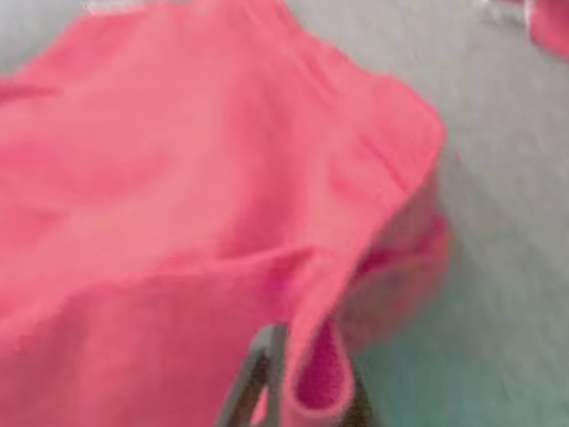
the surface at (172, 197) distance from viewpoint: 16 centimeters
depth at the surface at (195, 162): 17 centimeters
lens-to-surface at (351, 55) distance: 23 centimeters
depth of the surface at (529, 174): 16 centimeters
